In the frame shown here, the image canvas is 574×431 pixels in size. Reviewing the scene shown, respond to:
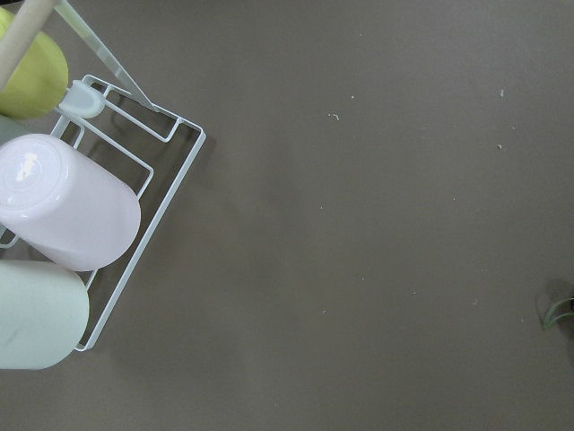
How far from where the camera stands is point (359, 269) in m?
0.380

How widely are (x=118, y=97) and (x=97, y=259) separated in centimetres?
19.6

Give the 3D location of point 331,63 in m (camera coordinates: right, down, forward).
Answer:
(0.044, -0.153, 0.414)

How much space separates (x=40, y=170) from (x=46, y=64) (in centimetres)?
11.0

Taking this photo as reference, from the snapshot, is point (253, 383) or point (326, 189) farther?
point (326, 189)

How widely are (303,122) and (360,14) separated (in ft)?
0.423

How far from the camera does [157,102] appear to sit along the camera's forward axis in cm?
40.9

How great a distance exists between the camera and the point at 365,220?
388 millimetres

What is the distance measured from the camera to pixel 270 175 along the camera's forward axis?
396mm

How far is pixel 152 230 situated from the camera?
15.18 inches

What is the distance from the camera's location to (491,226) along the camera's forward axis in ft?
1.266

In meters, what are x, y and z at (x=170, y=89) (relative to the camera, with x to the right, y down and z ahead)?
(-0.115, -0.126, 0.411)

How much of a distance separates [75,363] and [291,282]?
20.4 centimetres

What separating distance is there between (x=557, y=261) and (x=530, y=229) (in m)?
0.037

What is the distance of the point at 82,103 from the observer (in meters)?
0.243

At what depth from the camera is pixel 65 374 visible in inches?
14.44

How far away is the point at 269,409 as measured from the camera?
0.361m

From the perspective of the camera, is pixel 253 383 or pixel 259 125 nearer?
pixel 253 383

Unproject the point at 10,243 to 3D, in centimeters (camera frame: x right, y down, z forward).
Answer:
(-25.4, 2.4, 38.1)

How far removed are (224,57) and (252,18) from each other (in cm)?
5.1

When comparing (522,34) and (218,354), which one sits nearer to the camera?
(218,354)
